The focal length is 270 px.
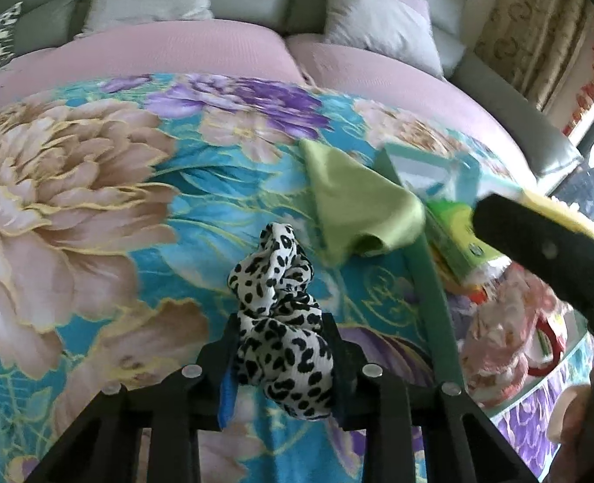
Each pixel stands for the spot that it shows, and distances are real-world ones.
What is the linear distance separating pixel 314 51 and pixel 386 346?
0.65 m

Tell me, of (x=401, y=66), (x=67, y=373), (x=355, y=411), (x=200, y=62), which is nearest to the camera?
(x=355, y=411)

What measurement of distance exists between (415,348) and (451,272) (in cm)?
5.5

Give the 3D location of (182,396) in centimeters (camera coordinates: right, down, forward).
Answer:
(-3.0, 4.2, 5.9)

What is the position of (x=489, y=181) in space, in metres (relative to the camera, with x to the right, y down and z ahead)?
(0.247, -0.079, 0.272)

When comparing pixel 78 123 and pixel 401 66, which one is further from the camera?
pixel 401 66

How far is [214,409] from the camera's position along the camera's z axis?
0.06 metres

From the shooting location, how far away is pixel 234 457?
0.312ft

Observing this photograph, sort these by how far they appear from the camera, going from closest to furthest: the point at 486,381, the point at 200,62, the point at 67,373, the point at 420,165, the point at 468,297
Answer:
the point at 67,373
the point at 486,381
the point at 468,297
the point at 420,165
the point at 200,62

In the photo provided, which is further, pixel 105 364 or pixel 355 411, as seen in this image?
pixel 105 364

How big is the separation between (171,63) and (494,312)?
1.600ft

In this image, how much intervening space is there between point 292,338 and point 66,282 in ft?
0.46

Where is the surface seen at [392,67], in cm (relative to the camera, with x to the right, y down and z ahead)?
(24.5, -43.5, 54.0)

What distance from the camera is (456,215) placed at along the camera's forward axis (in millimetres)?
167

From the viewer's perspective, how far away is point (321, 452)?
0.348 ft

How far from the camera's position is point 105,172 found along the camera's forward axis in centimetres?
16.2

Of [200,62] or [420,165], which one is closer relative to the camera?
[420,165]

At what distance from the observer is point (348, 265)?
0.568 ft

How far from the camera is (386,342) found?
0.15 meters

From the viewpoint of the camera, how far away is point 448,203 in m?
0.18

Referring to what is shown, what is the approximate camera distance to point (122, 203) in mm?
152

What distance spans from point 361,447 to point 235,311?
0.10 metres

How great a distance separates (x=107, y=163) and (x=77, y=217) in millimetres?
57
